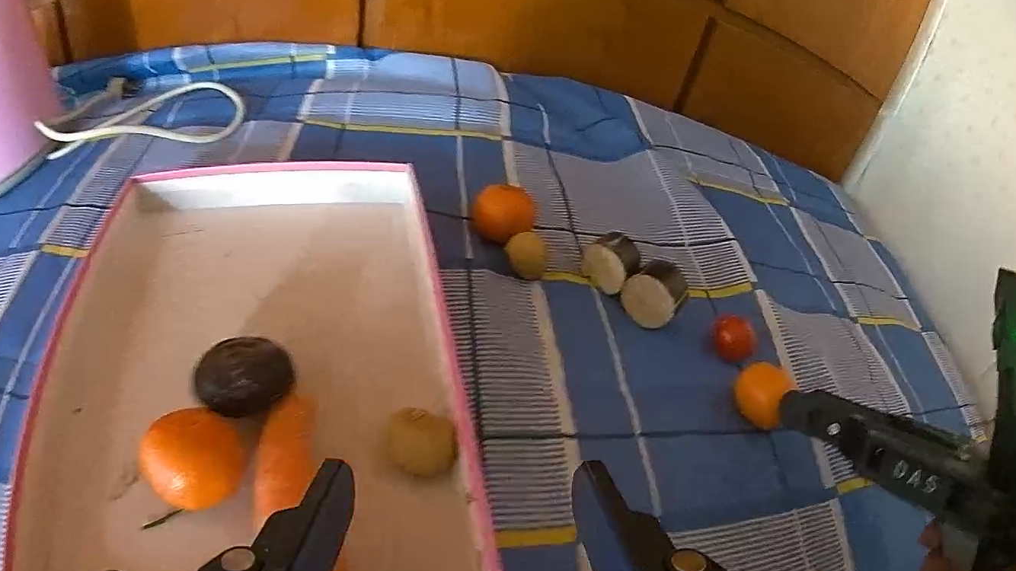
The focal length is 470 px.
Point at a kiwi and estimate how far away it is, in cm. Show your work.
Location: (422, 441)
Edge pixels: (384, 436), (457, 451)
Size in the image = sqrt((457 - 384)^2 + (451 - 436)^2) = 75 px
Actual size ≈ 2.9 cm
Distance = focal length * actual size / size in the image = 470 * 2.9 / 75 = 18.2 cm
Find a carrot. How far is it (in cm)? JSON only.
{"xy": [285, 462], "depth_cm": 15.7}
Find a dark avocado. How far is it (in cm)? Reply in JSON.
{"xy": [245, 376], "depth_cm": 16.7}
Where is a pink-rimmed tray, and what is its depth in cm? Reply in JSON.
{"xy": [444, 346], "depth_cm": 19.4}
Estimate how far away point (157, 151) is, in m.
0.296
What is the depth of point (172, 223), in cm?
24.6
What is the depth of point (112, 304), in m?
0.200
